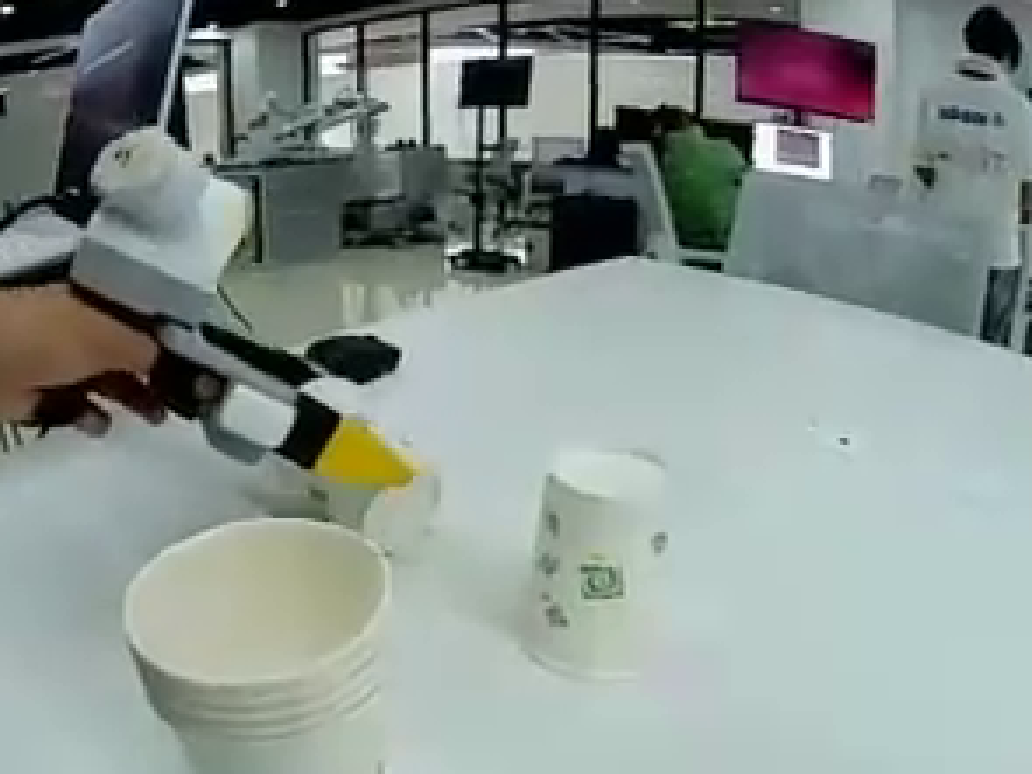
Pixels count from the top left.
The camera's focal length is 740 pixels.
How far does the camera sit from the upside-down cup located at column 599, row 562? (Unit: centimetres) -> 28.8 cm
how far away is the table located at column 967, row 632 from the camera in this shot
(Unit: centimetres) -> 31.8 cm
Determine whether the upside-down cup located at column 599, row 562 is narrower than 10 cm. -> Yes
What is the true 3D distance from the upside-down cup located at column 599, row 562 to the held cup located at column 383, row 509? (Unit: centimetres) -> 12.9 cm
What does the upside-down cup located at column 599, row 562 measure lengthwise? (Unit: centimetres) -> 9.7 cm
